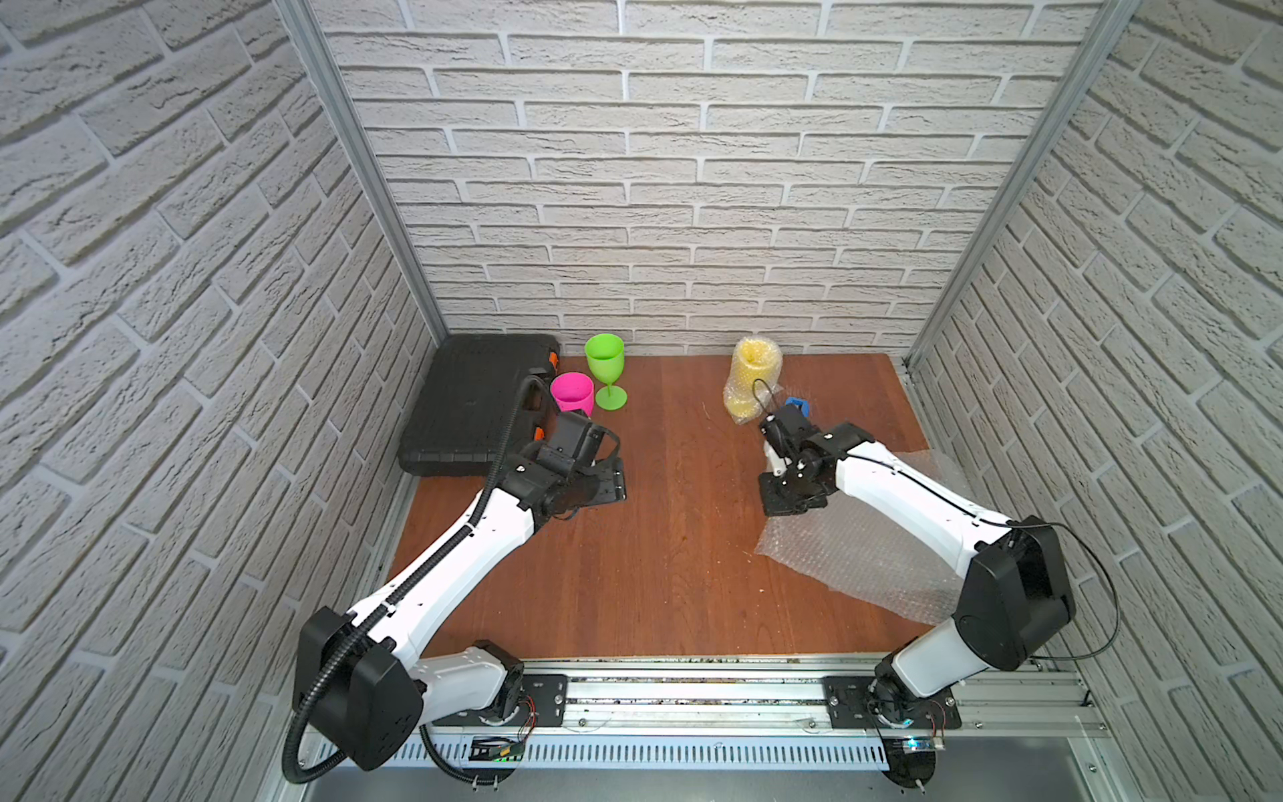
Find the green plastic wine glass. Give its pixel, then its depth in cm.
(606, 353), 104.3 cm
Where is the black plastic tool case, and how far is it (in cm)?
(481, 406), 103.9 cm
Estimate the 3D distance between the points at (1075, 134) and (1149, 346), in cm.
38.3
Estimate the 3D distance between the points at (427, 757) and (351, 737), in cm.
39.3
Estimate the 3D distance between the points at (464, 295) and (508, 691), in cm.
83.8
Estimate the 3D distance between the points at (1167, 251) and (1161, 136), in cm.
15.7
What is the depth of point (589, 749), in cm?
71.8
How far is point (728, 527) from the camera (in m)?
0.943
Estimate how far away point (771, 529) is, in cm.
82.6
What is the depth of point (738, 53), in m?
0.757
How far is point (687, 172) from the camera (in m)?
0.901
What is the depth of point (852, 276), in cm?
108.9
